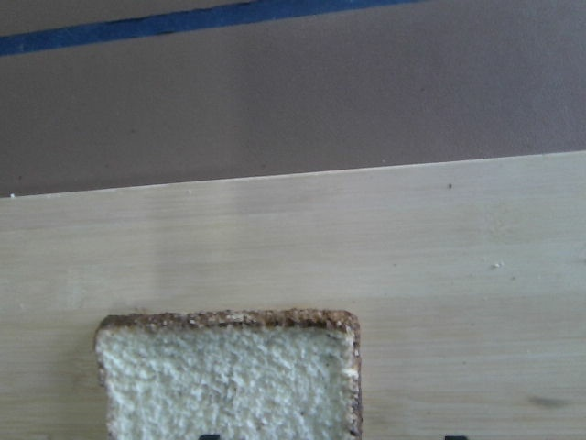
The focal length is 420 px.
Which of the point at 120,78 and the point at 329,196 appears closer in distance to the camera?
the point at 329,196

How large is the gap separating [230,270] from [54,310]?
3.39 inches

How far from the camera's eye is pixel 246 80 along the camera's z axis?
0.678 ft

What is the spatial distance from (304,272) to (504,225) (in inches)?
3.42

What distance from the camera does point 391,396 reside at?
0.591 ft

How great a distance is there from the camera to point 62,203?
0.661 ft

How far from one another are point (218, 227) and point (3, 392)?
13.0 centimetres

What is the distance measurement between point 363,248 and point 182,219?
0.083m

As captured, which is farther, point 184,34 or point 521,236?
point 184,34

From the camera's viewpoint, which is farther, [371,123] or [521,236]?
[371,123]

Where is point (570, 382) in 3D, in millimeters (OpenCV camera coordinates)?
(114, 67, 173)

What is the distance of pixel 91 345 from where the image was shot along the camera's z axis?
195 mm

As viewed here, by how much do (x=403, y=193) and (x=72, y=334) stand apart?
0.164 meters

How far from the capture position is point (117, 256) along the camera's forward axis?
0.196m

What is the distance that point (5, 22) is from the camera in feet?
0.733

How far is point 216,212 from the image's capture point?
0.634 ft

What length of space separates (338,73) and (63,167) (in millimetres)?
147

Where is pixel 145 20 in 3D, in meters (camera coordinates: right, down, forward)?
(-0.075, -0.100, 0.213)

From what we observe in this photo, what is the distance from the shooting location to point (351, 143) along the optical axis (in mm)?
199

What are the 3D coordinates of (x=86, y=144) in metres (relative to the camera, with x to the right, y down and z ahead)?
(-0.106, -0.038, 0.216)

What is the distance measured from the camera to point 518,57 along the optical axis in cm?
19.1
